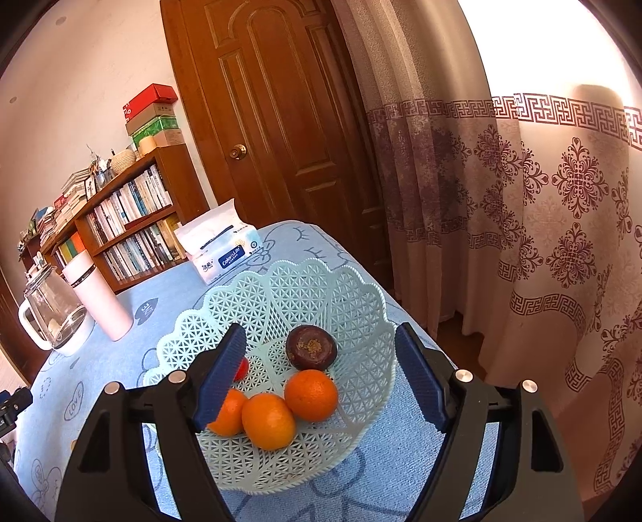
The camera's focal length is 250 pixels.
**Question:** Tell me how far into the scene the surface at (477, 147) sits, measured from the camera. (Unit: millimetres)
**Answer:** 516 millimetres.

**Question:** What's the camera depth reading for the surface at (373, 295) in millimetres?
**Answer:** 180 millimetres.

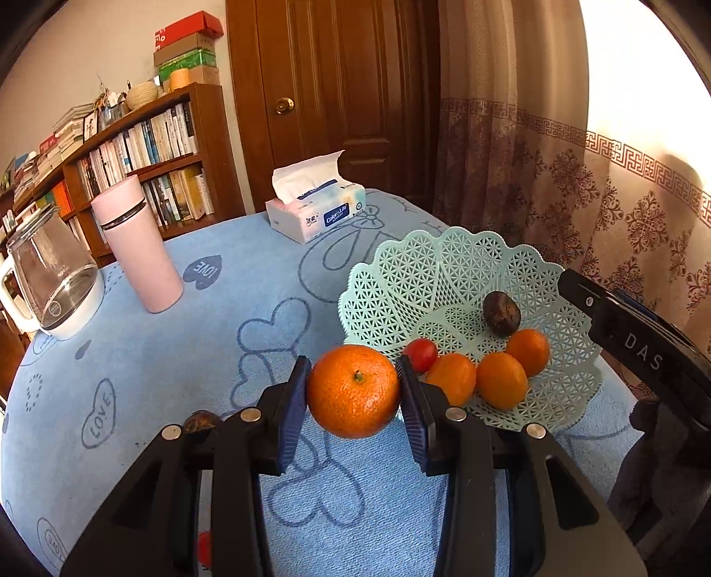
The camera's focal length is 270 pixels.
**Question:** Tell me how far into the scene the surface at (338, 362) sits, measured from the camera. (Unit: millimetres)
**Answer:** 102 millimetres.

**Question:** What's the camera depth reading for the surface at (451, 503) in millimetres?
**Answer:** 45 millimetres.

